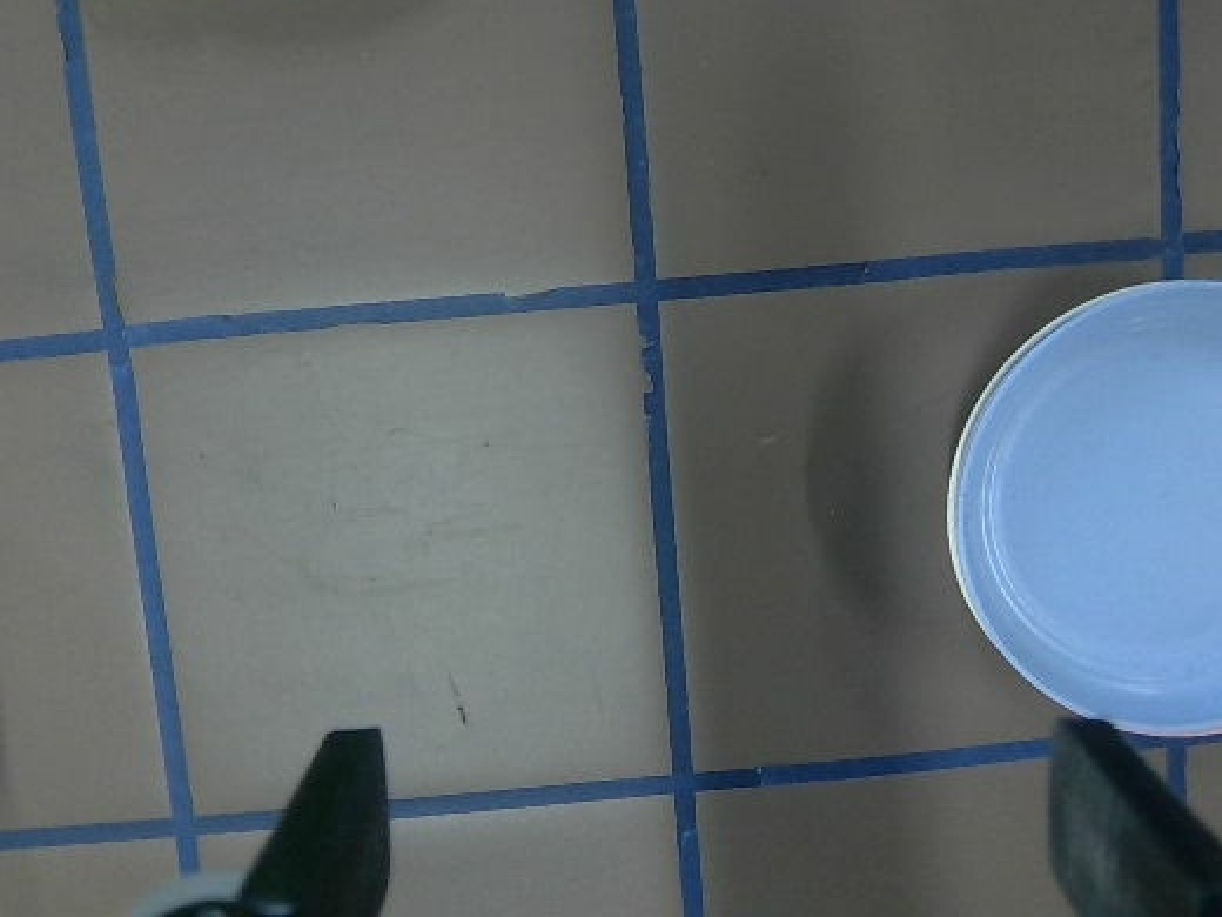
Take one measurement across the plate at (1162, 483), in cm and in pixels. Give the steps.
True size: about 21.0 cm
Opposite edges: (1160, 283), (1160, 734)
Size in pixels = 734 - 283 = 451 px
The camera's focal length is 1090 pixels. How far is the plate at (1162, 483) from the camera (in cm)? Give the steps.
Depth = focal length * true size / size in pixels = 1090 * 21.0 / 451 = 50.8 cm
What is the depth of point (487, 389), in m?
0.504
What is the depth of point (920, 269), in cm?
50.2
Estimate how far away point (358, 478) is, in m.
0.507
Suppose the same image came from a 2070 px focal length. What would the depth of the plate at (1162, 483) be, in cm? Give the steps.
Depth = focal length * true size / size in pixels = 2070 * 21.0 / 451 = 96.4 cm
